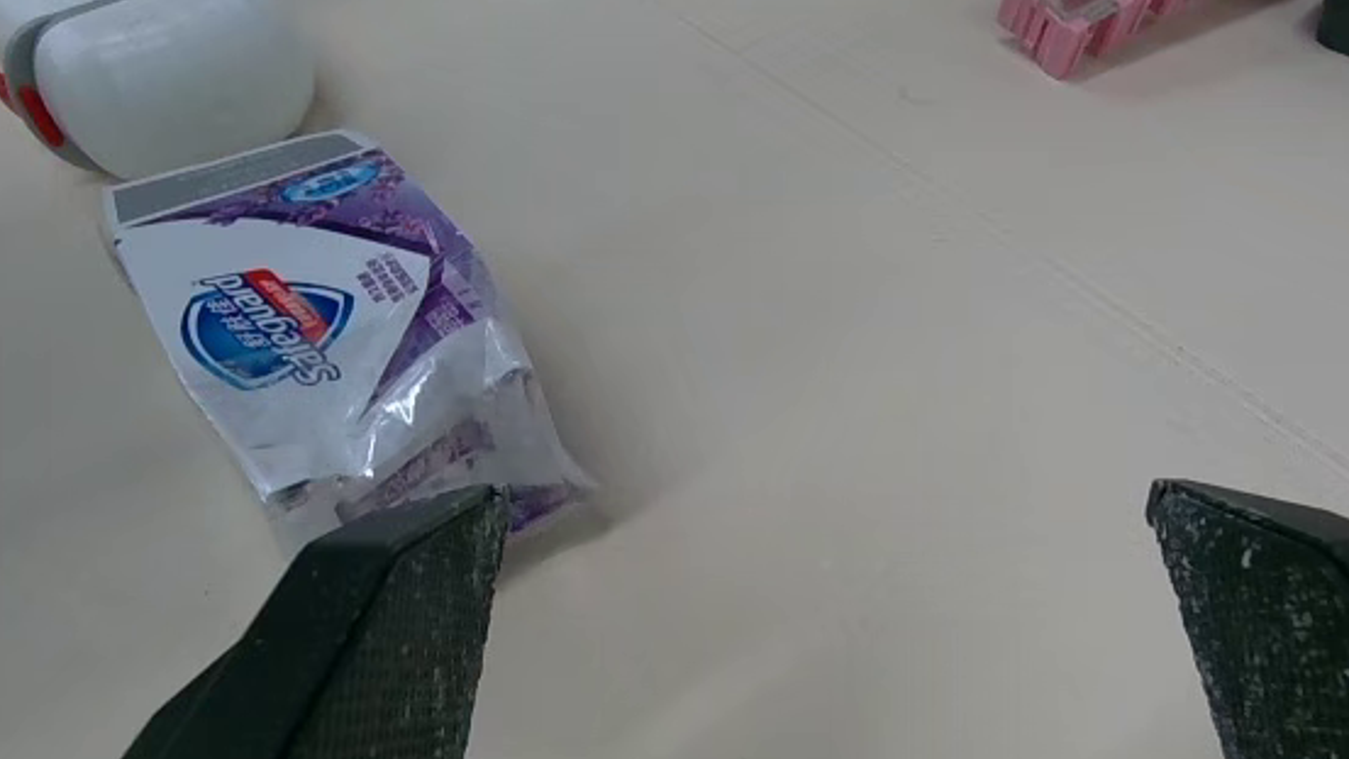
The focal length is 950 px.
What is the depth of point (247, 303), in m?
0.177
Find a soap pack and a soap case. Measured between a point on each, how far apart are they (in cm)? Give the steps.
Soap pack: at (337, 347), depth ≈ 17.3 cm
Soap case: at (140, 42), depth ≈ 23.0 cm
Difference across the image ≈ 11.0 cm
Depth difference = 23.0 - 17.3 = 5.7 cm
Total distance = √(difference across the image² + depth difference²) = √(11.0² + 5.7²) = 12.4 cm
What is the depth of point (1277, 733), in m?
0.079
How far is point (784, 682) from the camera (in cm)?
15.4
